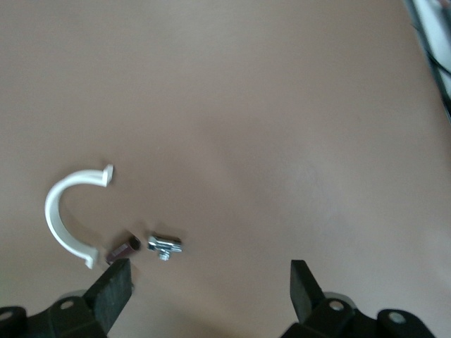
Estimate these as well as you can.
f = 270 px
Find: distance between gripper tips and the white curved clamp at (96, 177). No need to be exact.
approx. 14 in
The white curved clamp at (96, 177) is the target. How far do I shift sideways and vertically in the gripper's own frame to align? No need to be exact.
8 in left, 1 in up
